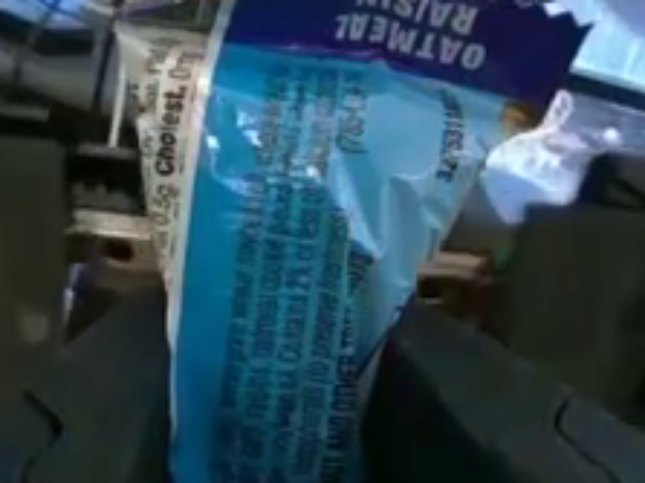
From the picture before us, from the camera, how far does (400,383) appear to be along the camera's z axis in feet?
0.28

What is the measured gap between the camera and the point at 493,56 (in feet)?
0.28

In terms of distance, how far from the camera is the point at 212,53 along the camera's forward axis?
80mm

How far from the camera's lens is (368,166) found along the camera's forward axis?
3.19 inches

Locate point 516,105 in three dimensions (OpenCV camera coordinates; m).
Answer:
(0.016, -0.012, 0.086)

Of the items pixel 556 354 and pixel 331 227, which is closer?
pixel 331 227

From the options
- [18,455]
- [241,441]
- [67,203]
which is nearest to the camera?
[18,455]

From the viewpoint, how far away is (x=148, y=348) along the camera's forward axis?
0.271 ft

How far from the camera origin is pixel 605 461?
0.07 m

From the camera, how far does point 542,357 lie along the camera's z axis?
179 mm

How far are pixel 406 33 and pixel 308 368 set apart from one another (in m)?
0.03

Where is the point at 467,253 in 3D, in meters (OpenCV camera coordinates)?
(0.027, 0.002, 0.194)

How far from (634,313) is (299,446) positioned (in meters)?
0.11

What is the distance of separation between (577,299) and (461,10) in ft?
0.35

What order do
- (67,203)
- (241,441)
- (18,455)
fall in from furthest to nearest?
1. (67,203)
2. (241,441)
3. (18,455)

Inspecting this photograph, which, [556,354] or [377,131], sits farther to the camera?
[556,354]

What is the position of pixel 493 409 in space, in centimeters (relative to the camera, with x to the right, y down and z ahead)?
(1.2, 1.2, 7.5)

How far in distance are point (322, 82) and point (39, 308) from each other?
0.336 feet

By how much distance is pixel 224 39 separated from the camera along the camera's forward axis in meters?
0.08

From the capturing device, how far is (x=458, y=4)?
83mm

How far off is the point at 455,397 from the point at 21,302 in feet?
0.36

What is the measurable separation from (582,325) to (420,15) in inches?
4.28
